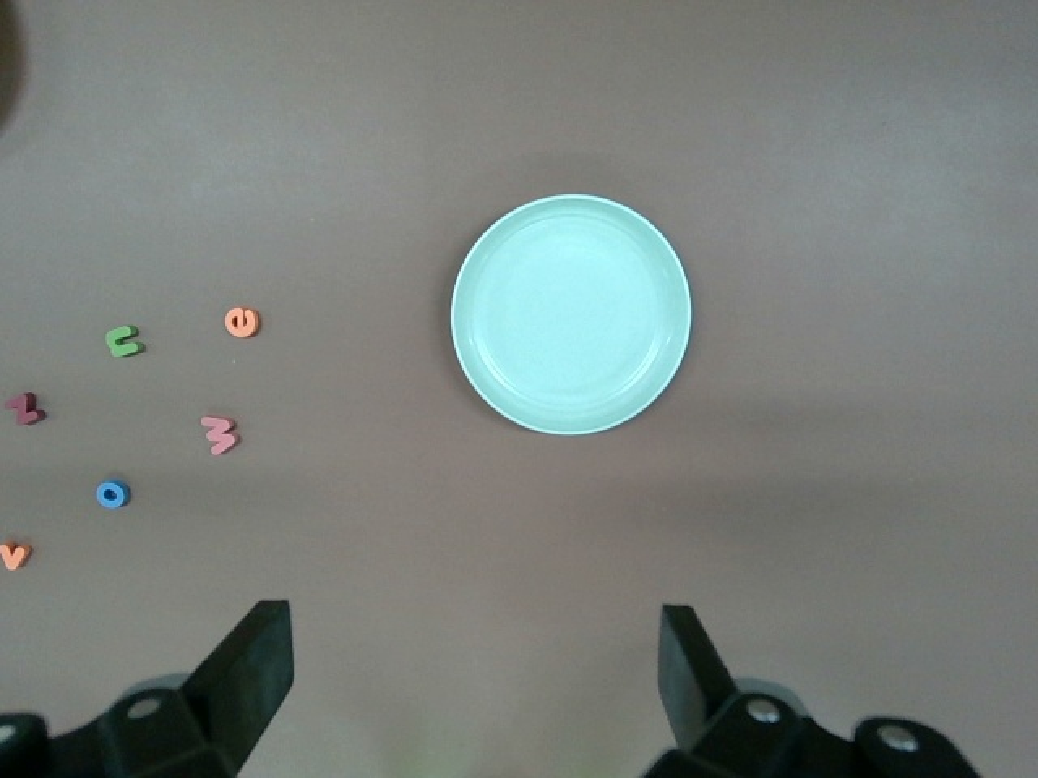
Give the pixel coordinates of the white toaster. This image doesn't seem to have a white toaster in it.
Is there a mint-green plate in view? Yes
